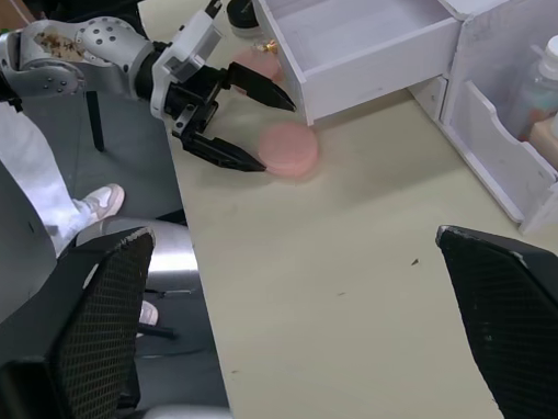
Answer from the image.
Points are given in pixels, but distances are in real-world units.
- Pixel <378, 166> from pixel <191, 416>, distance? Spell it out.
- thirty-two centimetres
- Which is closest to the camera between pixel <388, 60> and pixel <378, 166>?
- pixel <388, 60>
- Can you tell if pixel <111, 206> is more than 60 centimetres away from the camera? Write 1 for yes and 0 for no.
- 1
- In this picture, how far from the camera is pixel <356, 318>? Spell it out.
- thirty-one centimetres
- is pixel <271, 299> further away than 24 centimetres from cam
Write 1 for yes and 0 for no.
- 1
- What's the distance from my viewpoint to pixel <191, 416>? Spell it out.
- forty-five centimetres
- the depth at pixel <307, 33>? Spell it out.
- thirty-seven centimetres
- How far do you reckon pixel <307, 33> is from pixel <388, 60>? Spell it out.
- ten centimetres
